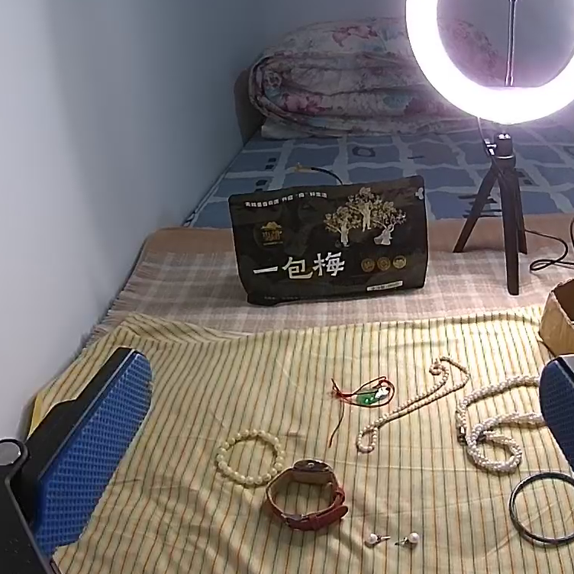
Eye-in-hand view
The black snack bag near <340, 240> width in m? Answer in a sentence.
The physical width of the black snack bag near <340, 240> comes out to 0.139 m.

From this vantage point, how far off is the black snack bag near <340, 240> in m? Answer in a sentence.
The distance between the camera and the black snack bag near <340, 240> comes out to 0.573 m.

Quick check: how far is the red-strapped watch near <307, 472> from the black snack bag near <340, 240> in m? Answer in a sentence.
The distance of the red-strapped watch near <307, 472> from the black snack bag near <340, 240> is about 0.295 m.

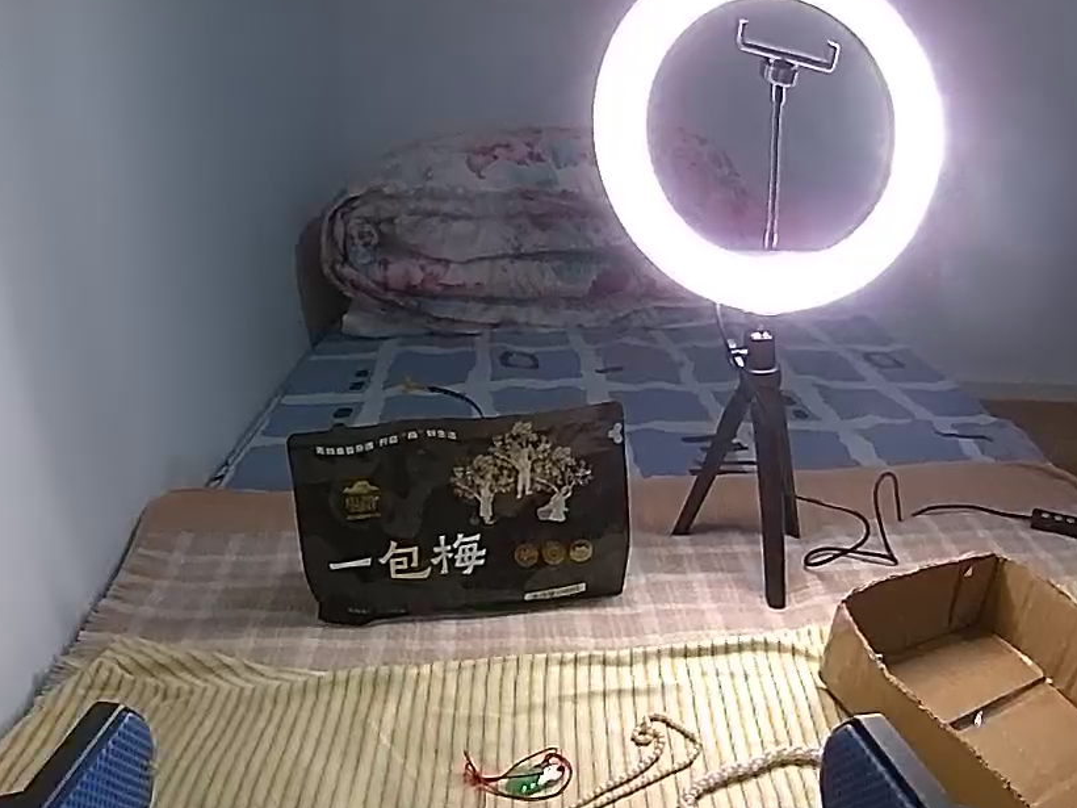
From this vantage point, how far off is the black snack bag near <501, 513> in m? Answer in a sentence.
The distance between the camera and the black snack bag near <501, 513> comes out to 0.575 m.

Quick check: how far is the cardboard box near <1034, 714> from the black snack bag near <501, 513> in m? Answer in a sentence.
The distance of the cardboard box near <1034, 714> from the black snack bag near <501, 513> is about 0.401 m.

